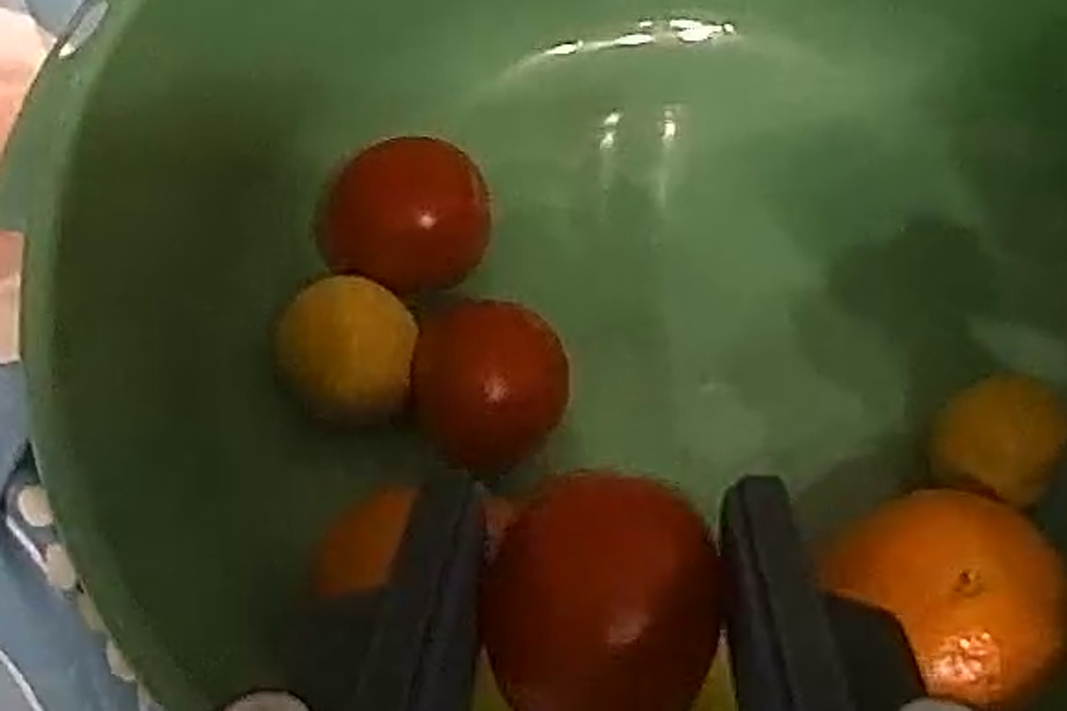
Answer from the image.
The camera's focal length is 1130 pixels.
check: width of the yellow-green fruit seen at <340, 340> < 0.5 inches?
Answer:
no
